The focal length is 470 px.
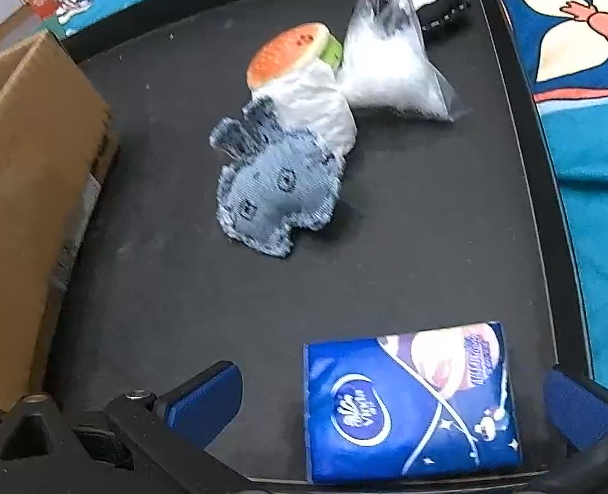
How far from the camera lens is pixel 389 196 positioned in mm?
203

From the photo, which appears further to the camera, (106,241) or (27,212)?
(106,241)

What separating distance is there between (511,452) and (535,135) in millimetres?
119

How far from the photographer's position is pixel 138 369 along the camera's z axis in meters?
0.20

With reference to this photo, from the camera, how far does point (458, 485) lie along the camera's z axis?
0.13 meters

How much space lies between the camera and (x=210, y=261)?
21.6 centimetres

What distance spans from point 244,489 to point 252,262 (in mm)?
151

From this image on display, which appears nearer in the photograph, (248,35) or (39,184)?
(39,184)

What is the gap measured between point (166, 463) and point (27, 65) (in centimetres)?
22.0

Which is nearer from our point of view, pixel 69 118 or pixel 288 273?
pixel 288 273

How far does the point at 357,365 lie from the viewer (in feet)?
0.49

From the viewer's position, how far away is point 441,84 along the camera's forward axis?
202 millimetres

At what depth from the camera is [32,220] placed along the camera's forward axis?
0.671ft

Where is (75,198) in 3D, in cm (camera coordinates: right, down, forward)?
(-12.5, -2.6, 23.4)

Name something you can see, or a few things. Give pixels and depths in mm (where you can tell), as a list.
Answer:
- clear plastic bag (393, 55)
- blue tissue pack (411, 402): 139 mm

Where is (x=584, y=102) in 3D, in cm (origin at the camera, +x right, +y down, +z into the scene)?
(13.6, -7.3, 19.7)

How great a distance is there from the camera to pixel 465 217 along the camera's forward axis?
18.6 centimetres
